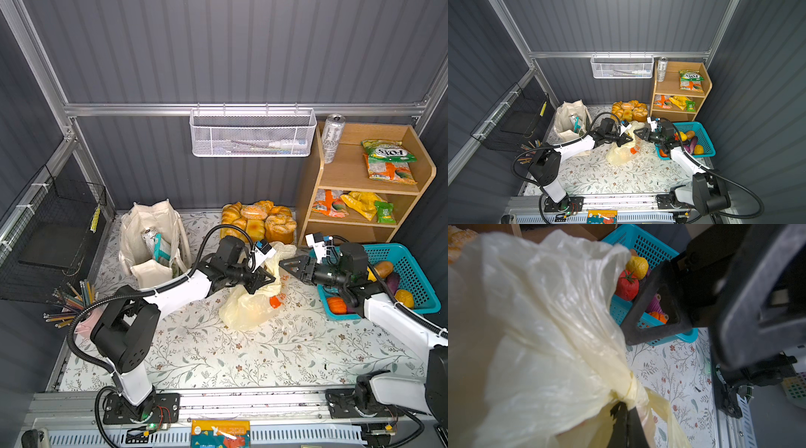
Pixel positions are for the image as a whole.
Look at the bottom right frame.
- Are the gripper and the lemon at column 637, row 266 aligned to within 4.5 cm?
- no
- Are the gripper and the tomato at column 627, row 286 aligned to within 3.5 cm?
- no
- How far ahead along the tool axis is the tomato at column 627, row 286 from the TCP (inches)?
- ~11 in
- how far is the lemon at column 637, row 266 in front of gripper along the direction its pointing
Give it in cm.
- ~32 cm
